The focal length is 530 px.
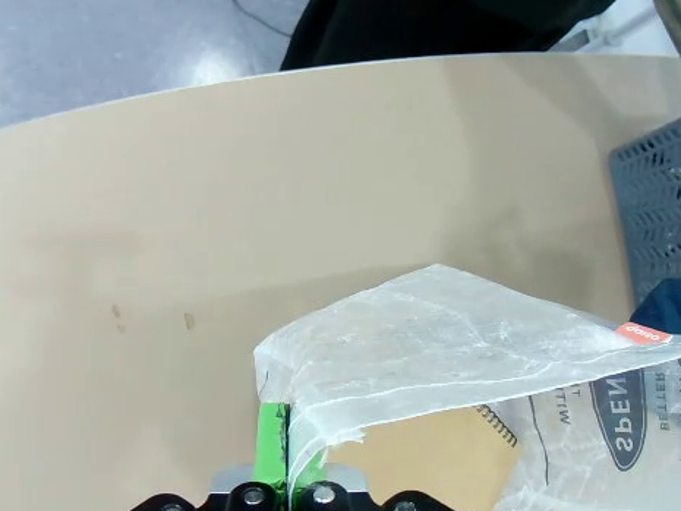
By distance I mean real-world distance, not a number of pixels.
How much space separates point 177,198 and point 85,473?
0.781 feet

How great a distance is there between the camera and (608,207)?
0.51 m

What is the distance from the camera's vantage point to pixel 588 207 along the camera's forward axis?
50.4 cm

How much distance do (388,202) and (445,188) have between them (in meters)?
0.06

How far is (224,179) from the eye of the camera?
419mm

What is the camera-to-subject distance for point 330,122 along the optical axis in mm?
443

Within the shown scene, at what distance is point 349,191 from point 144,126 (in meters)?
0.18

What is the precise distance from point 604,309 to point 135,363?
0.45 m

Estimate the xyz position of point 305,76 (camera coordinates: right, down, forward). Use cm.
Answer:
(-2.9, -15.4, 44.1)

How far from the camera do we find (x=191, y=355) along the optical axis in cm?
40.1

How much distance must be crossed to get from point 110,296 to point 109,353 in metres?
0.04

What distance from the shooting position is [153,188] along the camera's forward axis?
404 millimetres

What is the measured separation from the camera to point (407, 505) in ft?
0.34

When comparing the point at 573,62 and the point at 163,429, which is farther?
the point at 573,62

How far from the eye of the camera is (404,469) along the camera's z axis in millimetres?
402

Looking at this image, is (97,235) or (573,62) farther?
(573,62)

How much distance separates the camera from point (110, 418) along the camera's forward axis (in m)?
0.38

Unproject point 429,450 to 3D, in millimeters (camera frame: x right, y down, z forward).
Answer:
(74, 156, 406)

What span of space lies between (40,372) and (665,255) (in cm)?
55.3

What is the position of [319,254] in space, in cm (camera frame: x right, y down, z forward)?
(-1.7, -0.1, 43.3)

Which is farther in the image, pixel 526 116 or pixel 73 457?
pixel 526 116
